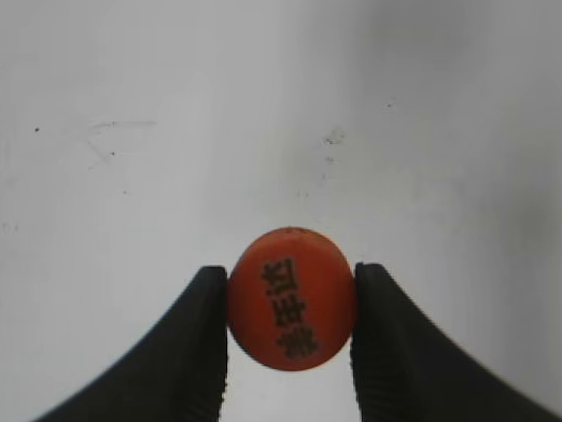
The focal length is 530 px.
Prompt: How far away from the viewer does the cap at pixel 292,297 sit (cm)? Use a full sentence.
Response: From where the picture was taken, the cap at pixel 292,297 is about 11.4 cm away.

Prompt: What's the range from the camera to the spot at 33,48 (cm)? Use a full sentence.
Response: From the viewpoint of this photo, the spot at 33,48 is 23.5 cm away.

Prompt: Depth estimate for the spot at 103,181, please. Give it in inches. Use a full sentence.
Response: The spot at 103,181 is at a depth of 9.2 in.

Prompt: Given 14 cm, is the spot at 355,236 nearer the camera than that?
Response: no

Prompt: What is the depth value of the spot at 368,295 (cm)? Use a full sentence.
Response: From the viewpoint of this photo, the spot at 368,295 is 10.1 cm away.

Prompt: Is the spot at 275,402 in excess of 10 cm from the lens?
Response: yes

